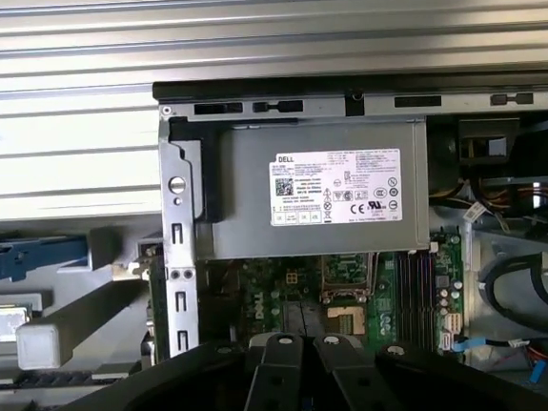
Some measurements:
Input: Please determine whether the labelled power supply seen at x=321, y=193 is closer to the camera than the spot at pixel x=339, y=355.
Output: no
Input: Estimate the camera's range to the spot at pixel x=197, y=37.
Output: approx. 372 millimeters
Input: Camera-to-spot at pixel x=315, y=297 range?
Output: approx. 367 millimeters
